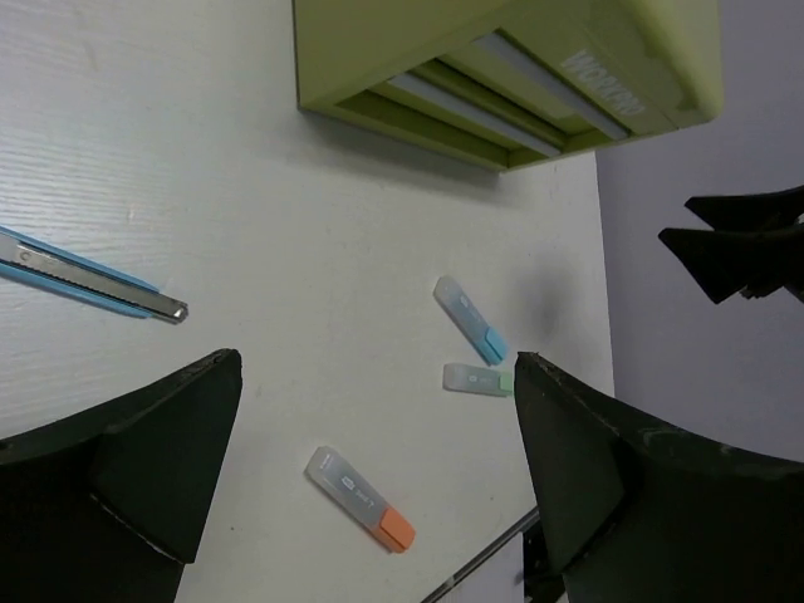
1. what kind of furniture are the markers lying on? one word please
table
2. can u tell if the orange-red tube near 361,499 is left or right of gripper
Answer in JSON.
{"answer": "left"}
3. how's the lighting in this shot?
pretty dim and a bit dull
4. how far till the fingertips are even with the orange-red tube near 361,499
Measure in inches. Answer in JSON.
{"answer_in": 1.3}
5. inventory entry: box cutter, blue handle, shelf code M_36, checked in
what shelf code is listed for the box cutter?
the shelf code is M_36.
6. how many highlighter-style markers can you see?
there are three of them.
